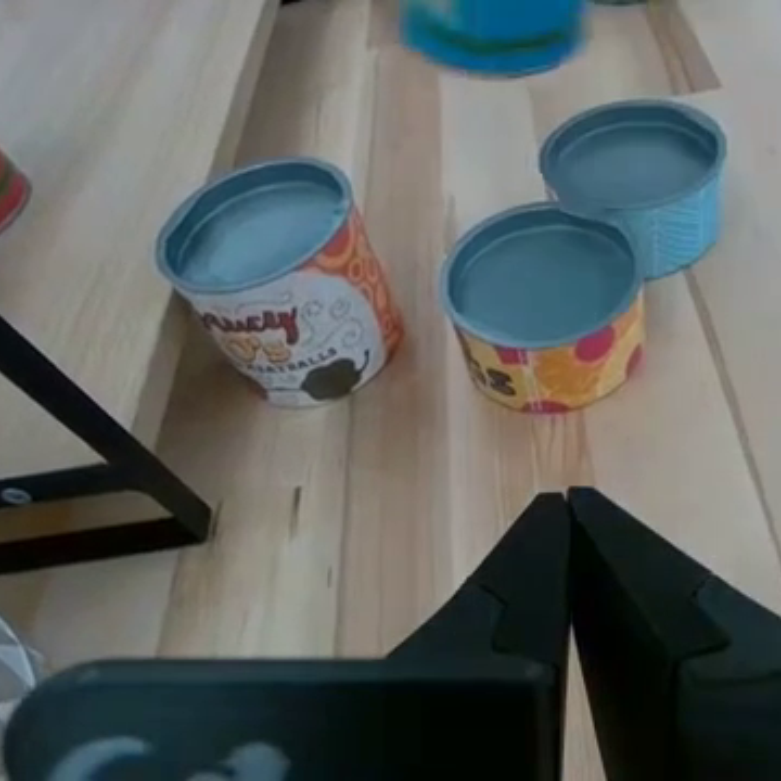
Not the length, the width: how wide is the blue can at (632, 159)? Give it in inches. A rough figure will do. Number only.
3
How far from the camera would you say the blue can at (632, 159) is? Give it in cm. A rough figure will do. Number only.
25
